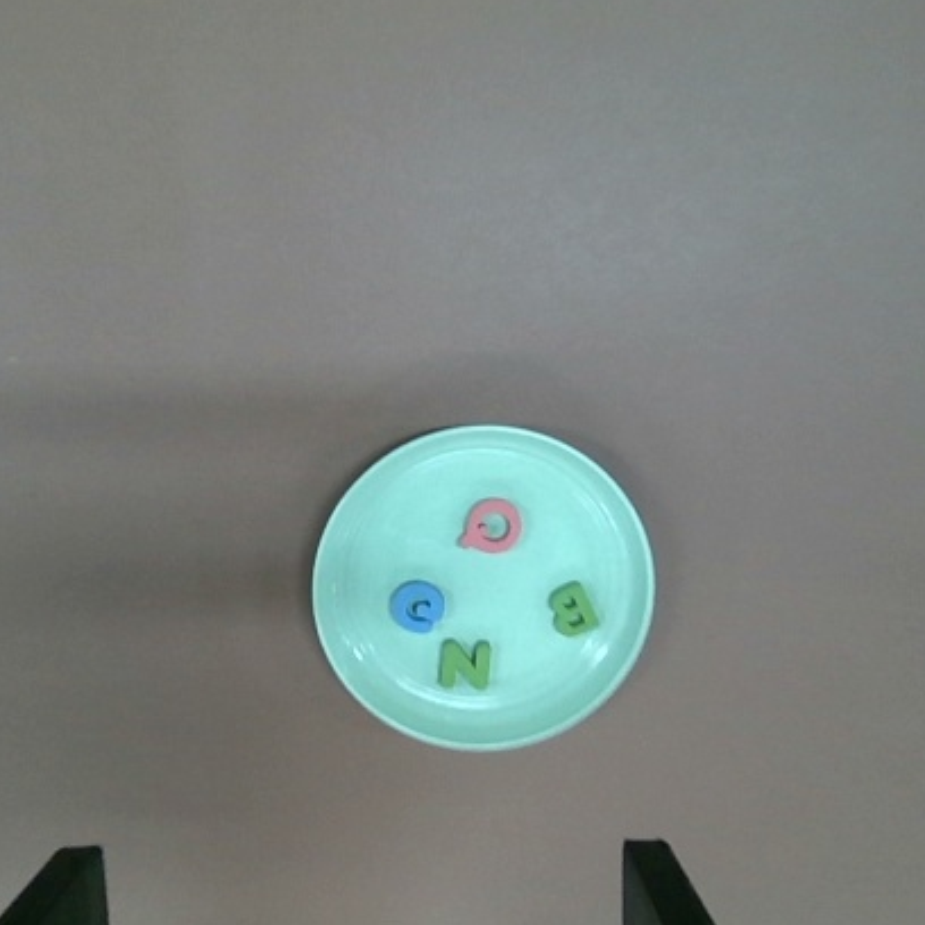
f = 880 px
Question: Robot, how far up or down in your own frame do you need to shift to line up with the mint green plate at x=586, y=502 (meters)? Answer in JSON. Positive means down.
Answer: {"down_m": -0.040}

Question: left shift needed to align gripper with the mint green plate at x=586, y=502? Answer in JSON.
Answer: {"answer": false}

